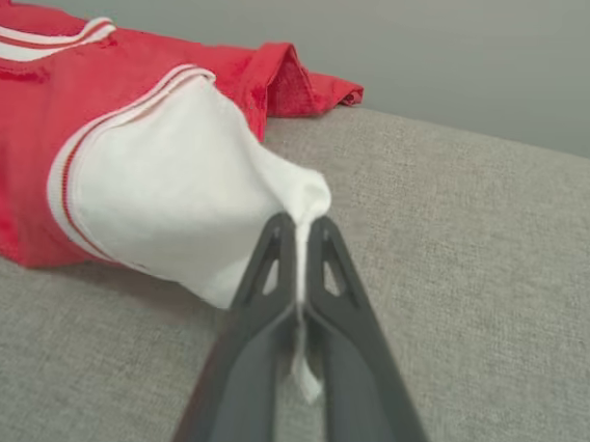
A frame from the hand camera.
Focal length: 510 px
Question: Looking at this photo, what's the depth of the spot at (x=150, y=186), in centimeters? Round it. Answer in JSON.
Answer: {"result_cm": 14}

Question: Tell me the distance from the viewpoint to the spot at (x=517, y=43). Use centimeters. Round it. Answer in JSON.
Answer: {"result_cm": 44}

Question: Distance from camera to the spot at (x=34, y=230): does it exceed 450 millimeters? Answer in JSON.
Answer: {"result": false}

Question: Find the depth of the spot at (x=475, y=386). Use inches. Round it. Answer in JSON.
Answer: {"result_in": 8}

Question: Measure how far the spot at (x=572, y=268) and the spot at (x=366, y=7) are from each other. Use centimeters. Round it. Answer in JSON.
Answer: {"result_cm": 32}

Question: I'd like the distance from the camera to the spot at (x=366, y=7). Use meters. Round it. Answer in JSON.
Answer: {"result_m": 0.46}

